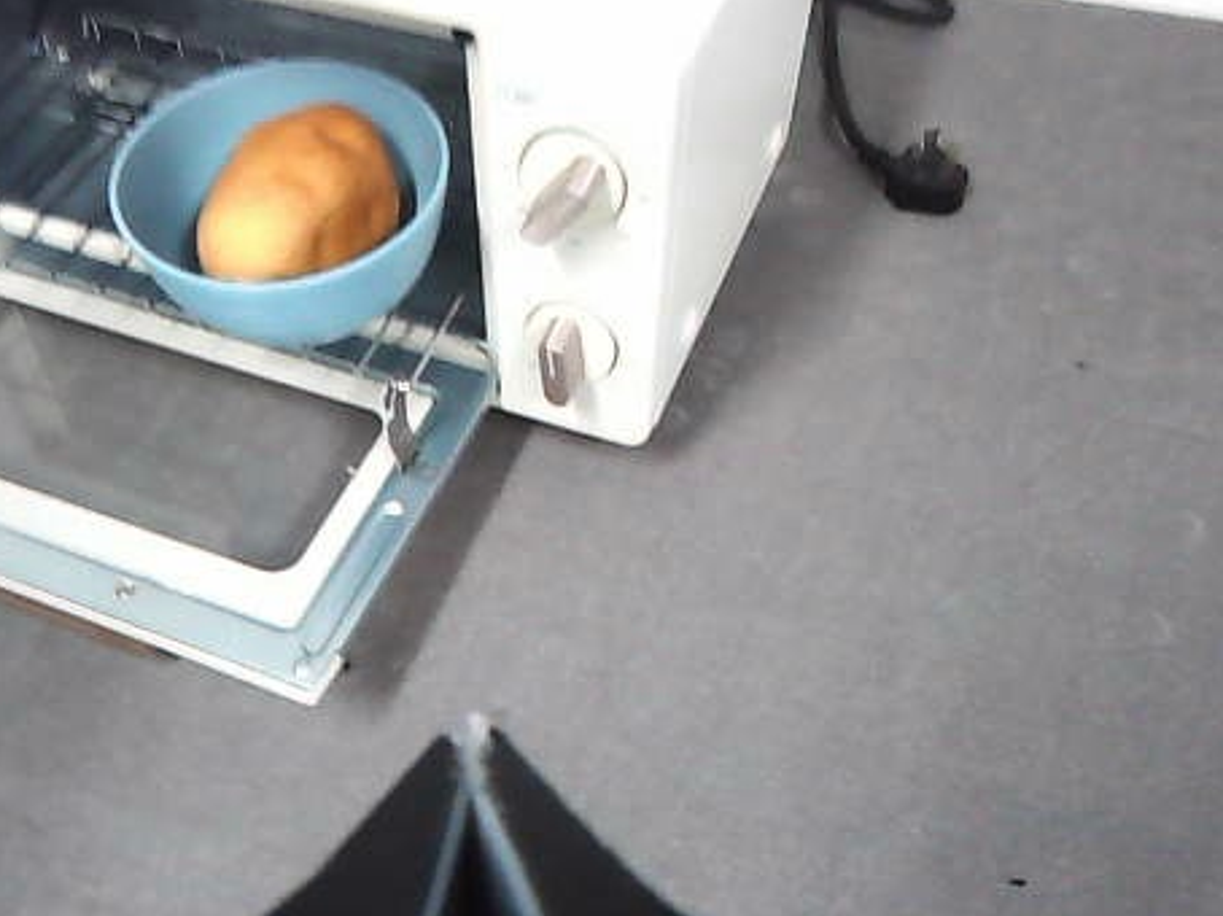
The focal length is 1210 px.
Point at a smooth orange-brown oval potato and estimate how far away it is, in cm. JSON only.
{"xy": [305, 195], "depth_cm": 41.2}
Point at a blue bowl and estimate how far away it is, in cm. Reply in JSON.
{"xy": [173, 154], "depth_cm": 45.4}
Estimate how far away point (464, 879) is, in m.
0.113
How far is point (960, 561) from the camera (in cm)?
48.5
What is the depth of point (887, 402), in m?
0.534
